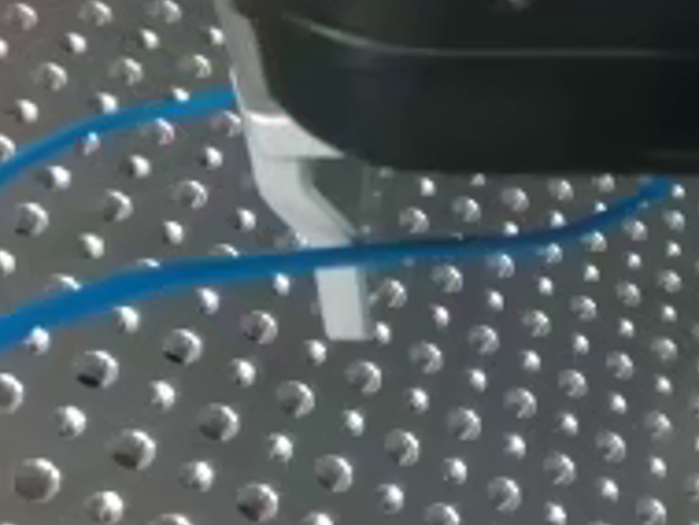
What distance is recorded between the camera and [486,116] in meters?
0.087

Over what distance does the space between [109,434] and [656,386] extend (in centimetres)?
16.0

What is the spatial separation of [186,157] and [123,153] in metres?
0.016

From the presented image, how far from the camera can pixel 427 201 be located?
1.048ft

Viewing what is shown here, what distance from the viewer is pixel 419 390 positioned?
0.282 meters

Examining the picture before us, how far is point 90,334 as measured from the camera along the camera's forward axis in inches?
10.04

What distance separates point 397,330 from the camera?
0.290 m

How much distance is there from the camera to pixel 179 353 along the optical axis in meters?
0.267

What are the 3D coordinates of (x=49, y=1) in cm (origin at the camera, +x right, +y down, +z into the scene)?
(-7.7, -6.8, 30.5)

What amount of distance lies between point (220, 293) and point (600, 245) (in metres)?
0.128

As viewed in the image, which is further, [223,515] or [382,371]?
[382,371]

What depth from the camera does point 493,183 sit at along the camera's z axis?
33.6cm

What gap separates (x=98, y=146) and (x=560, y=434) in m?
0.138

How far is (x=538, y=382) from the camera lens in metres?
0.299

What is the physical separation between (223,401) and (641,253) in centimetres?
15.3

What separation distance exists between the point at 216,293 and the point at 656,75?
0.201m

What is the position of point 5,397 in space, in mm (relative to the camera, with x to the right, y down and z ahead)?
(-69, 27, 240)

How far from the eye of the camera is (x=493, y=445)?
0.281m

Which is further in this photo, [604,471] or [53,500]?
[604,471]

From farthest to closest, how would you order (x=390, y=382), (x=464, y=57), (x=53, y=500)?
(x=390, y=382), (x=53, y=500), (x=464, y=57)

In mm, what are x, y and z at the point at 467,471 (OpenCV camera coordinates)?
(29, 51, 274)

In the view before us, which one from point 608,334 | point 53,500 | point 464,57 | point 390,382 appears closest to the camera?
point 464,57

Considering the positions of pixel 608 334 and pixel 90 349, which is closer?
pixel 90 349
